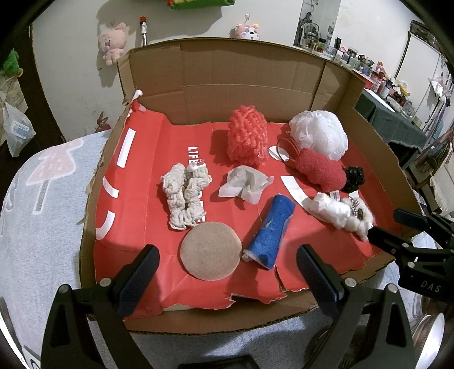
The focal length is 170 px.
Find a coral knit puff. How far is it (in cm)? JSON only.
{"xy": [248, 135], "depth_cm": 17.4}
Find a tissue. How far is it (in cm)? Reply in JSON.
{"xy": [246, 182], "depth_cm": 17.4}
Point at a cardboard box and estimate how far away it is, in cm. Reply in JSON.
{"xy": [194, 81], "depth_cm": 19.4}
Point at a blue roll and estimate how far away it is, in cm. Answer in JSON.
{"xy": [262, 250], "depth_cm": 13.8}
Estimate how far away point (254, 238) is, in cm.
14.8
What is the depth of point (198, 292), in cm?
13.0
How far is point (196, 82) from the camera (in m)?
0.20
